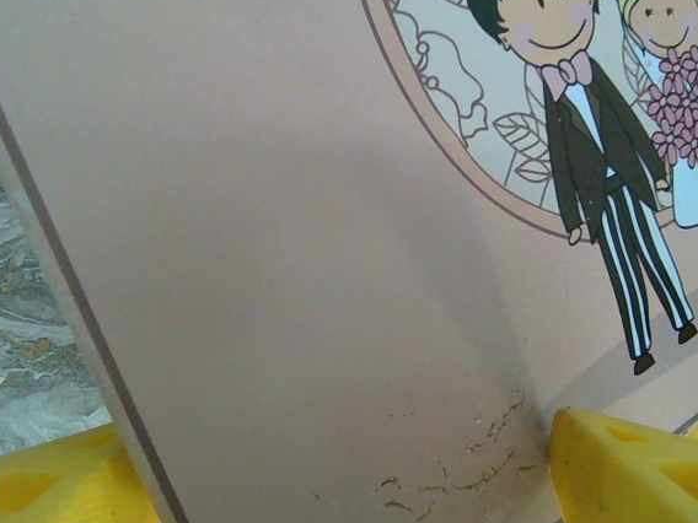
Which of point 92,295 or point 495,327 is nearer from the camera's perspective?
point 92,295

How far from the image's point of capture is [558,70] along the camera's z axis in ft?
0.32

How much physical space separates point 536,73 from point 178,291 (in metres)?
0.08

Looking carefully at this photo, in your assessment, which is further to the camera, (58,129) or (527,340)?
(527,340)

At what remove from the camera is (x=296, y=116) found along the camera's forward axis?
0.07 metres

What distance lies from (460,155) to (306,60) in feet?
0.10

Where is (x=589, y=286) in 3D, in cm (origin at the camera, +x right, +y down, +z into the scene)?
(5.0, 0.5, 10.0)

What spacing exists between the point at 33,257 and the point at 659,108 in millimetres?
170

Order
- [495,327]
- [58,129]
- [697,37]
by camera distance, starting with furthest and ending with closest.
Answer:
[697,37], [495,327], [58,129]

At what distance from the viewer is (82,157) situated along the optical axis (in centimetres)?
6.2

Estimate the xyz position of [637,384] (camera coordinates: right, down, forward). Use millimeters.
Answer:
(64, 27, 105)

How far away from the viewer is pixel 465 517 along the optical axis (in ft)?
0.28

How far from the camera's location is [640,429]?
7.9cm

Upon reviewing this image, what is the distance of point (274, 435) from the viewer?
0.07 m

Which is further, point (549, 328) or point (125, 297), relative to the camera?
point (549, 328)

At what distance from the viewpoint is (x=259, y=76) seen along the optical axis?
0.233ft

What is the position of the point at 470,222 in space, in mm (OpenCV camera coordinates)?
(22, -7, 87)

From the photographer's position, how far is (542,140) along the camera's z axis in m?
0.10

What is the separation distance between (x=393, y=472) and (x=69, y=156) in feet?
0.22

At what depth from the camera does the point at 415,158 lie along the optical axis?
0.08 metres

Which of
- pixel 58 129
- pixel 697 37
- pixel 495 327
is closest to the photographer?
pixel 58 129

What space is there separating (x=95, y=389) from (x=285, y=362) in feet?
0.32

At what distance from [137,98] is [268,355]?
4.0 cm
